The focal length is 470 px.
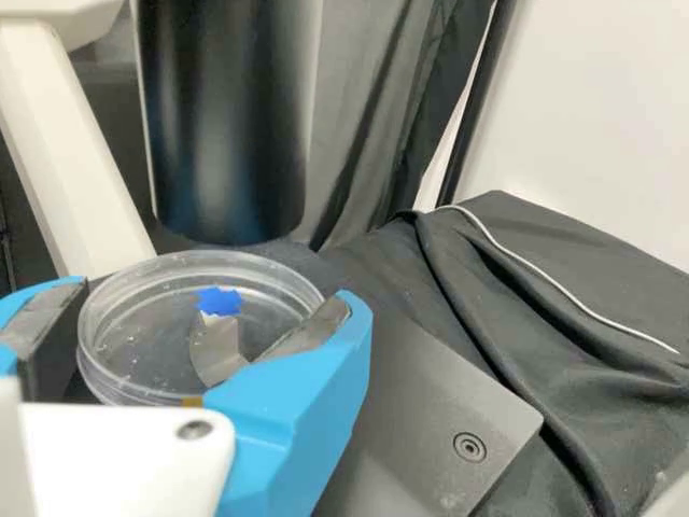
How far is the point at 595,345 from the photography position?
51.9cm

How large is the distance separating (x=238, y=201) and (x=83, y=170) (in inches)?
6.81

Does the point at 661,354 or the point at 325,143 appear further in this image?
the point at 325,143

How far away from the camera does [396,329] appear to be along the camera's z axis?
9.39 inches

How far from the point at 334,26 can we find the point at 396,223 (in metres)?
0.32

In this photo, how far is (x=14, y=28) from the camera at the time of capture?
0.25m

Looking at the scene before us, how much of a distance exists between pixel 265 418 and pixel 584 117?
790mm

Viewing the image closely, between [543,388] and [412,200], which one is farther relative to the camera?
[412,200]

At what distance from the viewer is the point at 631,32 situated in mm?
643

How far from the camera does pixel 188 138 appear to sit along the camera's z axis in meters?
0.12

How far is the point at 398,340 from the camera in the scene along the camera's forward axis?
23.1 centimetres

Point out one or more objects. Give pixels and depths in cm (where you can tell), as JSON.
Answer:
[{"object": "black cylinder", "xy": [228, 119], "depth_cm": 11.5}, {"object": "clear round petri dish", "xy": [140, 339]}]

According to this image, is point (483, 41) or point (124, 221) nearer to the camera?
point (124, 221)

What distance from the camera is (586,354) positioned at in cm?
51.7

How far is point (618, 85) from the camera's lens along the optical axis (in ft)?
2.22

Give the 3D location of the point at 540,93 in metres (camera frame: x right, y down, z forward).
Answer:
(0.312, -0.268, 0.769)

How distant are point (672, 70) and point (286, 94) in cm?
69.9

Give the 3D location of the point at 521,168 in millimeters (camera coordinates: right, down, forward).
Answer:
(305, -158, 831)
